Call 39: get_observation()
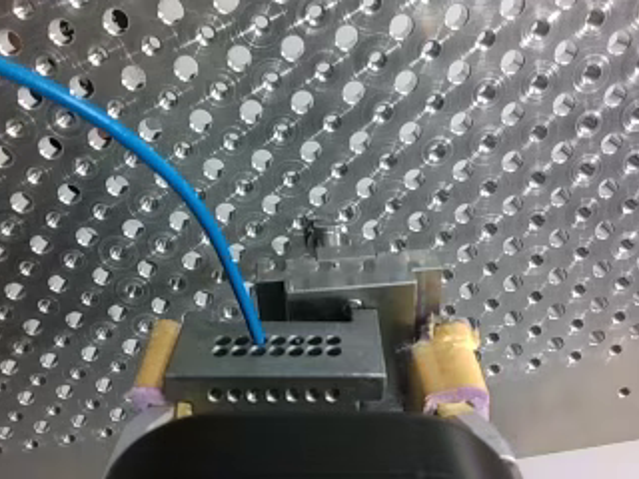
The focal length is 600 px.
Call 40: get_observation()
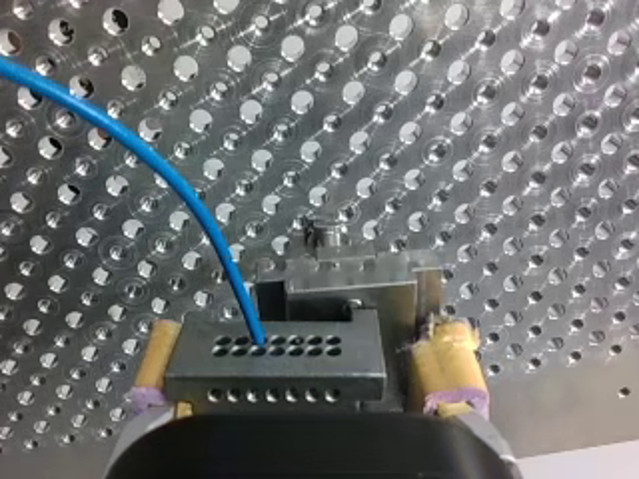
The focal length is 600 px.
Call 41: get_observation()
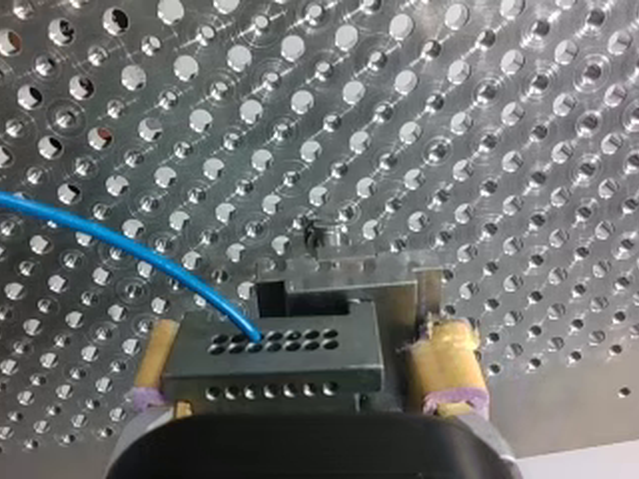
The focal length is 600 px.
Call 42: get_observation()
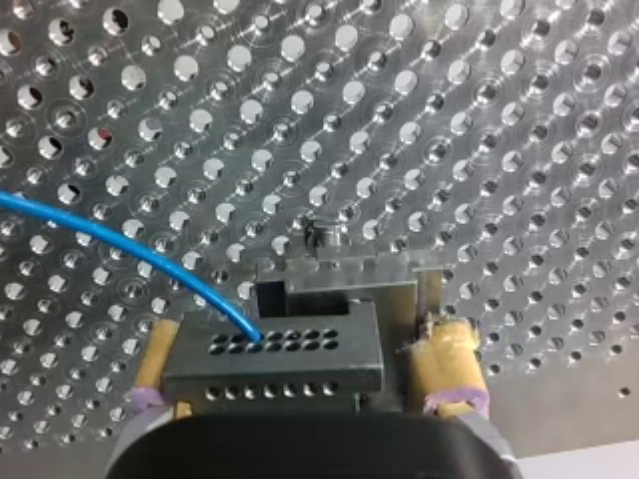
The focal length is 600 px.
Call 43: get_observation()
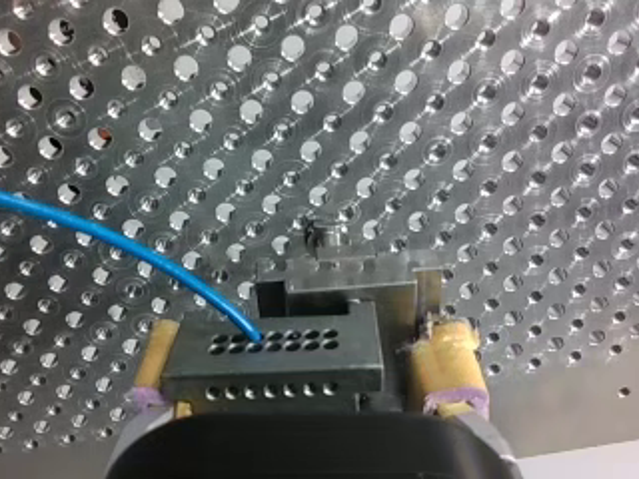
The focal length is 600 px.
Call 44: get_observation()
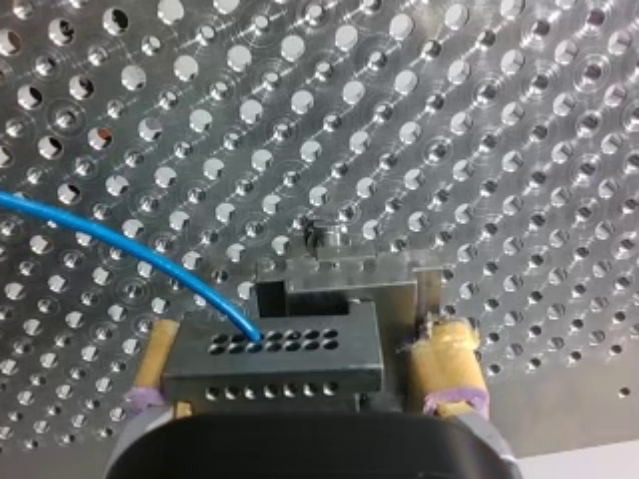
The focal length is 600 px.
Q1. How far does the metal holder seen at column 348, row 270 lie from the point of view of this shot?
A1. 127 mm

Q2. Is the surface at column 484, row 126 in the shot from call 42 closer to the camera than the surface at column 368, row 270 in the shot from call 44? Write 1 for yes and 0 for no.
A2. 0

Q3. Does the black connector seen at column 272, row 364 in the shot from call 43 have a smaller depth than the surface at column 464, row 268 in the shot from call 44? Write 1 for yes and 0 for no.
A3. 1

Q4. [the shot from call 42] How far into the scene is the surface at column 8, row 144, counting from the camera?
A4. 232 mm

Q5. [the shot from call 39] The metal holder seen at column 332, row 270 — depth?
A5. 127 mm

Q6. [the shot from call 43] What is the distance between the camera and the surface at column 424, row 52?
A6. 226 mm

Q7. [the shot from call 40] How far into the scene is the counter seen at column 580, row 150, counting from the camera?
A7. 249 mm

